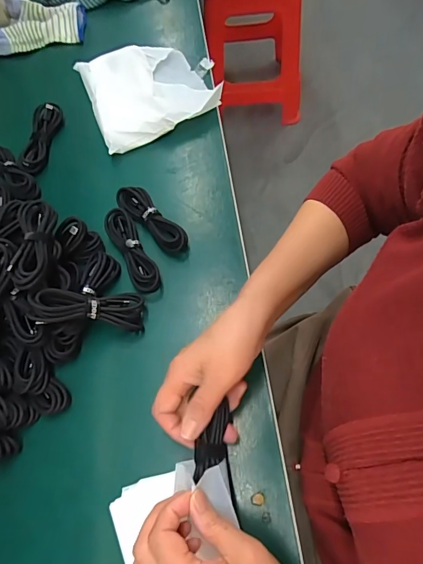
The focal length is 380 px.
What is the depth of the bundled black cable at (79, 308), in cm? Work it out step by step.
Endpoints: (27, 304), (145, 313)
Physical size ≈ 11.9 cm
Size in pixels = √((145 − 27)² + (313 − 304)²) = 118 px
Distance from the camera = focal length × physical size / size in pixels = 380 × 11.9 / 118 = 38.3 cm
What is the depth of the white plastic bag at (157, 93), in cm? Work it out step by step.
Endpoints: (101, 134), (223, 83)
Physical size ≈ 19.0 cm
Size in pixels = √((223 − 101)² + (134 − 83)²) = 132 px
Distance from the camera = focal length × physical size / size in pixels = 380 × 19.0 / 132 = 54.7 cm
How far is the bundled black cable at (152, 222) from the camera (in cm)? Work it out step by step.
Endpoints: (121, 188), (185, 252)
Physical size ≈ 11.0 cm
Size in pixels = √((185 − 121)² + (252 − 188)²) = 91 px
Distance from the camera = focal length × physical size / size in pixels = 380 × 11.0 / 91 = 45.9 cm
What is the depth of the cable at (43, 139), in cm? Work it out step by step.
Endpoints: (54, 103), (30, 174)
Physical size ≈ 10.2 cm
Size in pixels = √((54 − 30)² + (174 − 103)²) = 75 px
Distance from the camera = focal length × physical size / size in pixels = 380 × 10.2 / 75 = 51.7 cm
